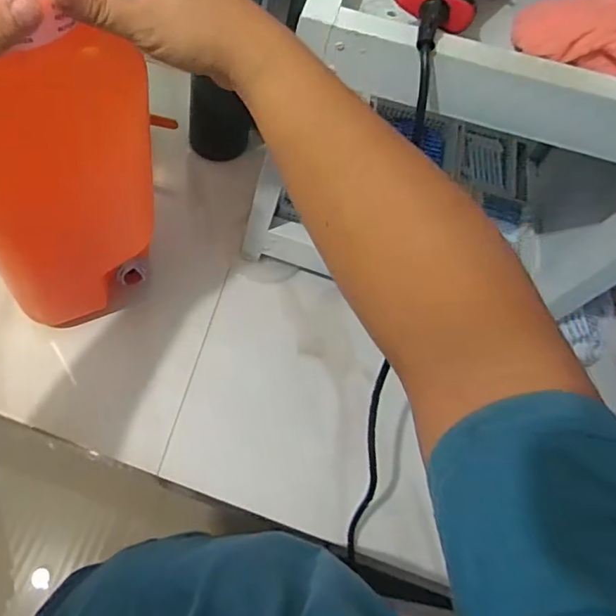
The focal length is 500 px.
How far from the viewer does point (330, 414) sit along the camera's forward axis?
0.622 metres

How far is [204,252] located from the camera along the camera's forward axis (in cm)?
64.9

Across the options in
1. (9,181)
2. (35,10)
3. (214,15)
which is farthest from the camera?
(9,181)

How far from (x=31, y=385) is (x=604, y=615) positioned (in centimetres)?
52.5

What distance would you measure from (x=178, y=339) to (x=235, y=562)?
10.03 inches

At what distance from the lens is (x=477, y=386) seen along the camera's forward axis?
11.25 inches

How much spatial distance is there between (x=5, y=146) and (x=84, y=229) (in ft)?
0.437

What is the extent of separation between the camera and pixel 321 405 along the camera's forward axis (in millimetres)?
622

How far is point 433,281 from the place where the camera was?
27.4cm

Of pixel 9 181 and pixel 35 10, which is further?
pixel 9 181

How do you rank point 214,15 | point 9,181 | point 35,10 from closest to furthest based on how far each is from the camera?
1. point 35,10
2. point 214,15
3. point 9,181

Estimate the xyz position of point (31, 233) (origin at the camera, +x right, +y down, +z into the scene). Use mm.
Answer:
(-258, -70, 421)

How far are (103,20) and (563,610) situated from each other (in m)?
0.343

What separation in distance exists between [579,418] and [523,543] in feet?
0.204

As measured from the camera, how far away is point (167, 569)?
41.7cm

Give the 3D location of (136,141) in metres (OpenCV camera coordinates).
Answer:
(-0.149, -0.143, 0.395)

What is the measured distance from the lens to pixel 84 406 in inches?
21.71

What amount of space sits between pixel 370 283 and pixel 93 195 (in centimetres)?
27.8

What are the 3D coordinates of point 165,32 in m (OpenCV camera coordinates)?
(-0.083, -0.161, 0.263)

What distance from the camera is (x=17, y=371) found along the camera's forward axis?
1.782 feet

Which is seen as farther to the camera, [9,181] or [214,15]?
[9,181]

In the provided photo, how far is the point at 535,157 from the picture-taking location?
725mm
